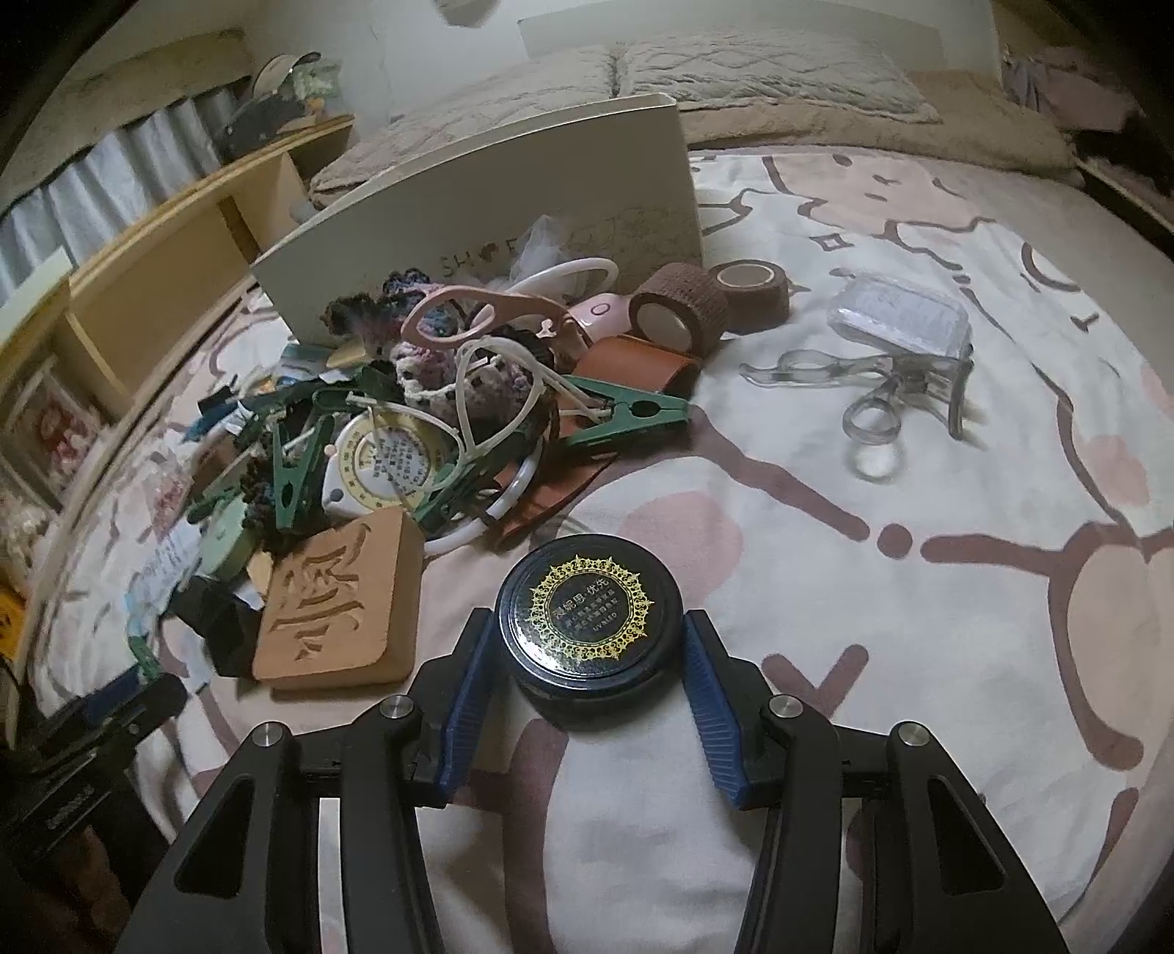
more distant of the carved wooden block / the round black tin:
the carved wooden block
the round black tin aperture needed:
5 cm
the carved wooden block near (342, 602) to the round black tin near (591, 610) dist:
9 cm
